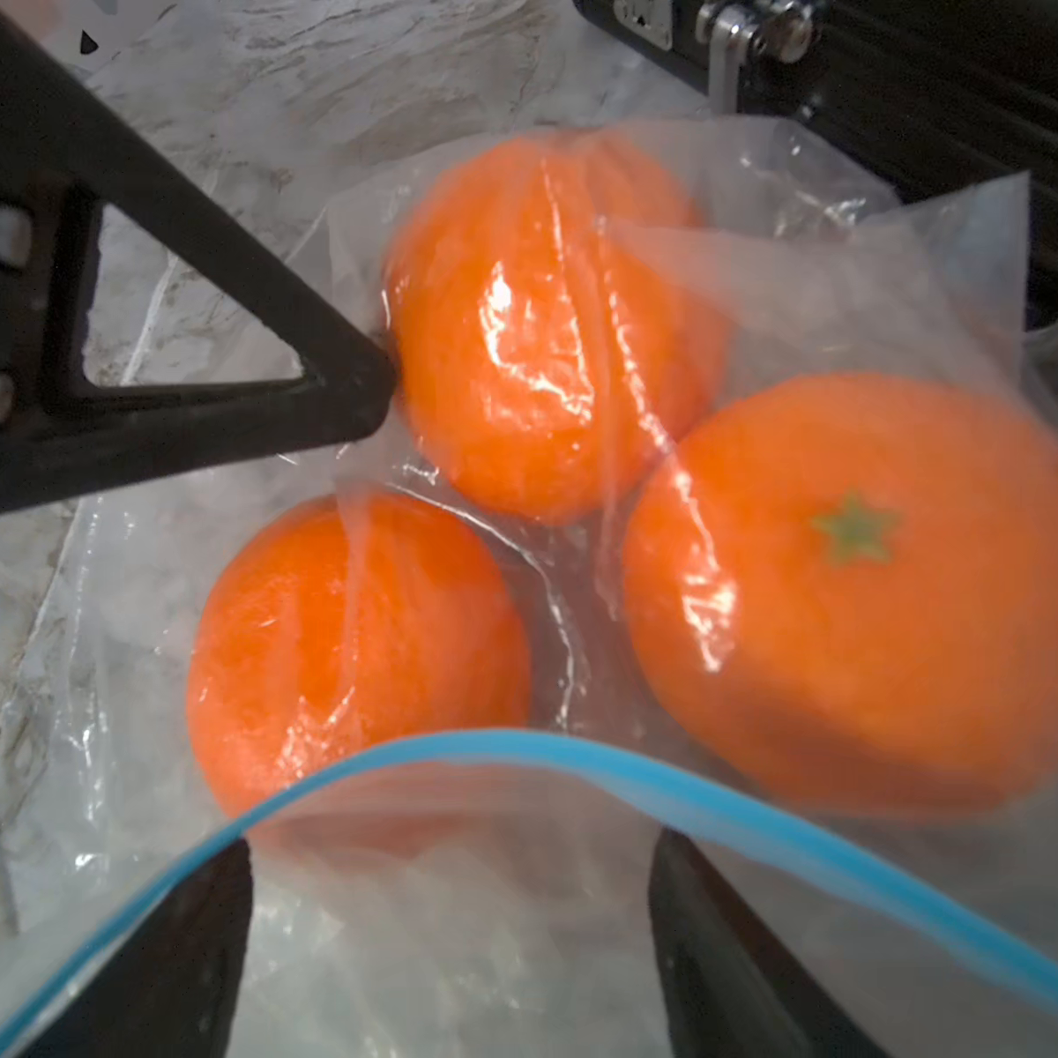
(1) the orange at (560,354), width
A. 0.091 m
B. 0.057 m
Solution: B
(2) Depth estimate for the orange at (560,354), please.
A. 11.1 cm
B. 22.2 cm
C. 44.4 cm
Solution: A
